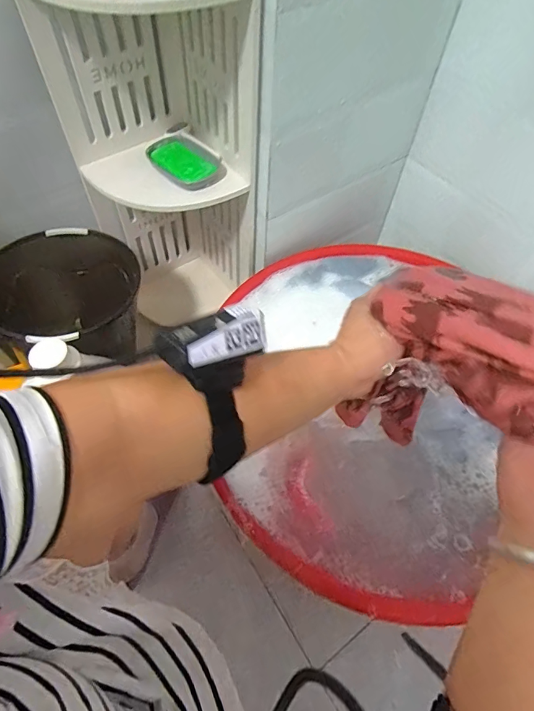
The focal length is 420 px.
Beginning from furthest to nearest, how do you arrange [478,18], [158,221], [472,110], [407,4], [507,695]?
[158,221] → [472,110] → [478,18] → [407,4] → [507,695]

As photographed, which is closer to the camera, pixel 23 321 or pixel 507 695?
pixel 507 695

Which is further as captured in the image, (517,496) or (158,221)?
(158,221)

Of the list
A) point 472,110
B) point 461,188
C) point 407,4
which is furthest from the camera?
point 461,188

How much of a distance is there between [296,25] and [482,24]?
0.32 metres

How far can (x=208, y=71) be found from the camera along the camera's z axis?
557 mm

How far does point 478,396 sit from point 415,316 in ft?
0.24

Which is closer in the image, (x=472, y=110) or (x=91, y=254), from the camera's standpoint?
(x=472, y=110)

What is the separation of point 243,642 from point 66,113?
2.829 ft

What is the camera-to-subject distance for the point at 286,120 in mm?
549

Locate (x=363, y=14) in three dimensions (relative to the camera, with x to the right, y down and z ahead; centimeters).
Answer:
(12.2, -42.9, 48.6)

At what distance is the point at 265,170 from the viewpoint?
610mm

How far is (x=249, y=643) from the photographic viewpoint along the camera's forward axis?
0.66 meters

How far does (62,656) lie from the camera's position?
36.2 cm

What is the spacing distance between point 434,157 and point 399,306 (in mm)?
567

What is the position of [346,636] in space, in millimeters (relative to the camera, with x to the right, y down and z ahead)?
(114, 404, 667)

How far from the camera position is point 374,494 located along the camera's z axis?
23.05 inches

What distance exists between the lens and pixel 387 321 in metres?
0.34

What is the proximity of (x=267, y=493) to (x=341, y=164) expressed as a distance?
0.53 metres

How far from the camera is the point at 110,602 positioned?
40.5 cm

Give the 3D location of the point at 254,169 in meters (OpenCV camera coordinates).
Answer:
(-0.019, -0.288, 0.617)

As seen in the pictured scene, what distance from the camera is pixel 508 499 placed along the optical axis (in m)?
0.26

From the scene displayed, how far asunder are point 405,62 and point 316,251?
327 mm
